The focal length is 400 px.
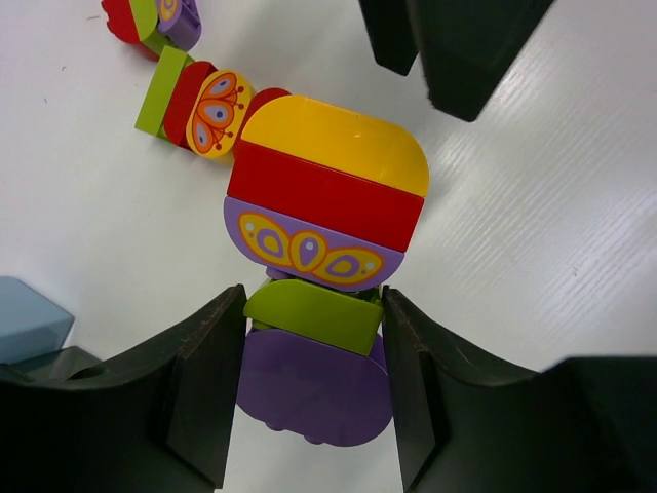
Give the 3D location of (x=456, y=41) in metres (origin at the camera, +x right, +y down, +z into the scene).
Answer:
(0.025, -0.042, 0.082)

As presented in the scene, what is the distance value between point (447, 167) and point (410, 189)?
17.3 centimetres

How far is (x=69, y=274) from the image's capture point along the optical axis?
1.103ft

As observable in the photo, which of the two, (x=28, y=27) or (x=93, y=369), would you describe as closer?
(x=93, y=369)

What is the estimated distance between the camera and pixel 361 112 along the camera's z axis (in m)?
0.294

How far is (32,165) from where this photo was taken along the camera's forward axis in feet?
1.117

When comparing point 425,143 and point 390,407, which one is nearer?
point 390,407

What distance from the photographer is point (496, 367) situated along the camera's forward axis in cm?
7.5

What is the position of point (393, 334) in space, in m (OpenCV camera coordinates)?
(0.018, 0.026, 0.119)

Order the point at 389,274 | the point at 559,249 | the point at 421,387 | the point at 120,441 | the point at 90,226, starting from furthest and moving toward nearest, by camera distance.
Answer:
the point at 90,226 → the point at 559,249 → the point at 389,274 → the point at 421,387 → the point at 120,441

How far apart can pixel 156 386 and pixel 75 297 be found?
0.321 m

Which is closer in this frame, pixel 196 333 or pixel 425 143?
pixel 196 333

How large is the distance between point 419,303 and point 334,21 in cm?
21.7

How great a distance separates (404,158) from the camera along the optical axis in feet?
0.408

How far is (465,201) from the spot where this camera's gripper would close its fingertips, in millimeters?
175

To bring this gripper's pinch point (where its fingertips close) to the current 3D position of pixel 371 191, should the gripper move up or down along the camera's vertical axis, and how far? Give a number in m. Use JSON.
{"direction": "up", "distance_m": 0.036}

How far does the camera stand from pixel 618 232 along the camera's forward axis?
0.878ft

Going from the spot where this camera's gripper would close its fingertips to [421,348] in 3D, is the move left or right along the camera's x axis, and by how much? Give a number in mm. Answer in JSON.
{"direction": "right", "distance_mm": 26}

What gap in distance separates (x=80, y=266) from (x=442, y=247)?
0.965 feet

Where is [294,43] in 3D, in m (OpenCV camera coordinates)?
(-0.029, -0.153, 0.302)

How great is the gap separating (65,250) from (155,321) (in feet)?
0.334

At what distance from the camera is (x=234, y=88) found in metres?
0.278

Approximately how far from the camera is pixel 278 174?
128 mm

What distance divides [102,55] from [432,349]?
36.8 centimetres

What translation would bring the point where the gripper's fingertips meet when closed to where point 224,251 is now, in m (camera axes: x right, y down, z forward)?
(-0.077, -0.015, 0.164)

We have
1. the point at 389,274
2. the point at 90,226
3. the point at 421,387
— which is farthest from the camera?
the point at 90,226

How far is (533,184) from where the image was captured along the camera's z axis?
27.6 cm
